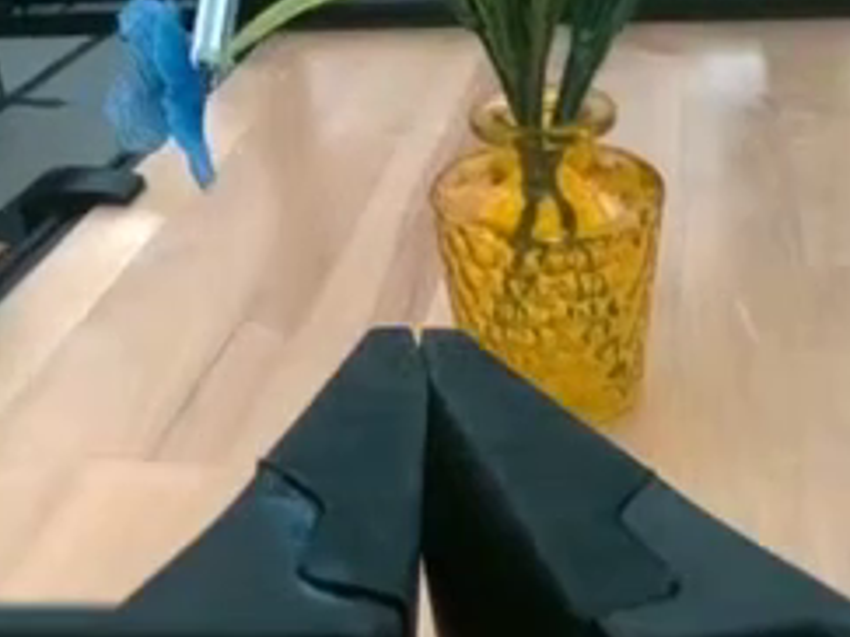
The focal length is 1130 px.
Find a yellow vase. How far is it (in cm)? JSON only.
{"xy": [547, 201], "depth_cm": 33.8}
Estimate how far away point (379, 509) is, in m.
0.069
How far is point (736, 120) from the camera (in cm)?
56.5
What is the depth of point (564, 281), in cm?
34.1
